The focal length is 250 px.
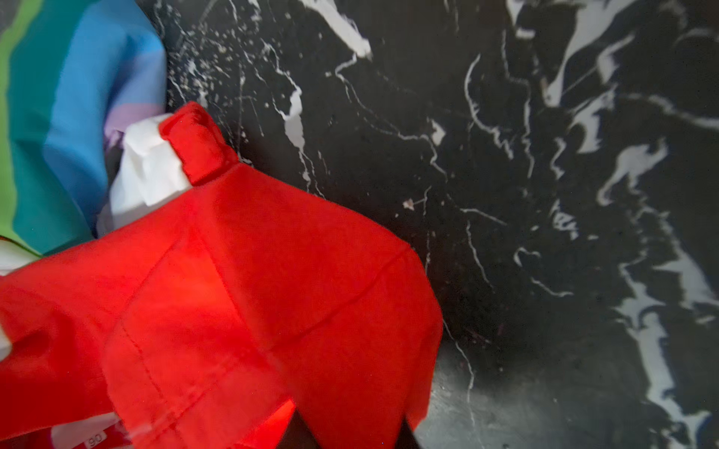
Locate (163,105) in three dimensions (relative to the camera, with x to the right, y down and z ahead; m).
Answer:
(-0.123, -0.075, 0.166)

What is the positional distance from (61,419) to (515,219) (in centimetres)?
26.6

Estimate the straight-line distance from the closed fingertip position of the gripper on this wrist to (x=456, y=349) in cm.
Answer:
4.7

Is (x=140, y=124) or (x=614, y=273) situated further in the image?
(x=140, y=124)

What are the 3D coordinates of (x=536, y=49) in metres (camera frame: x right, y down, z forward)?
(0.070, -0.062, 0.093)

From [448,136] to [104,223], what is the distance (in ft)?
0.677

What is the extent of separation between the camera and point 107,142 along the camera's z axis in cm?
15.7

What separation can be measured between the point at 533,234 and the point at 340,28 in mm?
121

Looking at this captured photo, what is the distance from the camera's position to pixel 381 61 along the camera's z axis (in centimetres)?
11.5

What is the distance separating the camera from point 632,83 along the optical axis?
3.32 inches

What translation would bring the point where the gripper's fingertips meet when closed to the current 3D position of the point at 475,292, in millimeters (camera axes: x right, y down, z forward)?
(52, -25, 9)

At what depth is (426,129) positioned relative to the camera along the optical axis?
0.109m

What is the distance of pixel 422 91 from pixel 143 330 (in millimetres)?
161

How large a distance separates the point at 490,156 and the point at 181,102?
183 millimetres

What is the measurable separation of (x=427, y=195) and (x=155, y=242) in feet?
0.432

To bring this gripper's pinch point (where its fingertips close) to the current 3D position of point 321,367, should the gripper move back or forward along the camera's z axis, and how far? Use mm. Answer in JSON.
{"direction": "back", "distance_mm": 20}

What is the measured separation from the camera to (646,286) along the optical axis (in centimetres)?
8.5

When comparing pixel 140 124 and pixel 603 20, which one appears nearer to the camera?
pixel 603 20

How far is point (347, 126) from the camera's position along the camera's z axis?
0.122m

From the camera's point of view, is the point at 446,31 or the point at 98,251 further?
the point at 98,251

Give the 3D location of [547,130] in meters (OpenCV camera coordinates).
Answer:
(0.073, -0.033, 0.093)

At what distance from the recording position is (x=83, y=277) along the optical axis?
5.43 inches

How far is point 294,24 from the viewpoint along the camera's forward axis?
0.427 ft

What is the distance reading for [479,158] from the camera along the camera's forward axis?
0.334 ft

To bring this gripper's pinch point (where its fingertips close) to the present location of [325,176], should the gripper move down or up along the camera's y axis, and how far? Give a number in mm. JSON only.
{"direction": "up", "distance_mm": 75}
